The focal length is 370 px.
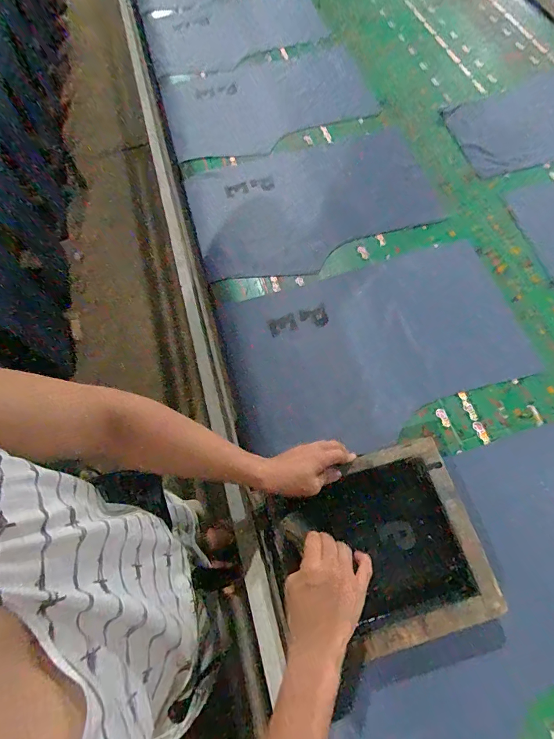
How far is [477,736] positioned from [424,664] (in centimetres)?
9.2

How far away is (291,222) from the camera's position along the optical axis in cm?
84.3

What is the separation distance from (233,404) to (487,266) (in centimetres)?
63.4

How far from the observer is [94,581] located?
304 mm

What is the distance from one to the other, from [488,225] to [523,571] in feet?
2.262

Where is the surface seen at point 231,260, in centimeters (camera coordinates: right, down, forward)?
(-10.7, -25.9, 87.1)

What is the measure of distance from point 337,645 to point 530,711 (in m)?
0.317

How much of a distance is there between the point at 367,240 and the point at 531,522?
1.985 feet

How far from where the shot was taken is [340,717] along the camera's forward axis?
1.587 feet

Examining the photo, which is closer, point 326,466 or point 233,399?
point 326,466

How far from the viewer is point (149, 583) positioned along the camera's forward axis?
39.3cm

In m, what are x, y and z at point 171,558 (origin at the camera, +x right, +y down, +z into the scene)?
(-0.131, 0.235, 0.456)

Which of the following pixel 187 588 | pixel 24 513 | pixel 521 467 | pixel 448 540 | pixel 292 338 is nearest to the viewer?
pixel 24 513

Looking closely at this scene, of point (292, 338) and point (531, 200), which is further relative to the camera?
point (531, 200)

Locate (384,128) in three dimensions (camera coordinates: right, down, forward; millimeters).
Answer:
(218, -489, 742)

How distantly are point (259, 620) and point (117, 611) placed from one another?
29.8 cm

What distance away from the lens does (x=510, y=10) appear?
43.39 inches

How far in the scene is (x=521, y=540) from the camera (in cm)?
57.5

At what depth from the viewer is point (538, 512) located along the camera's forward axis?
23.30 inches

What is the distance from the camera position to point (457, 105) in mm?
879

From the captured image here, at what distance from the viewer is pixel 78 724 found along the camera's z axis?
224mm

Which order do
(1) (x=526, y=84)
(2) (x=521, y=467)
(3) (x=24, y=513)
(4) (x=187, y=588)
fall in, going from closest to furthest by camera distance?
(3) (x=24, y=513), (4) (x=187, y=588), (2) (x=521, y=467), (1) (x=526, y=84)

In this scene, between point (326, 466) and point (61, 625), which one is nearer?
point (61, 625)
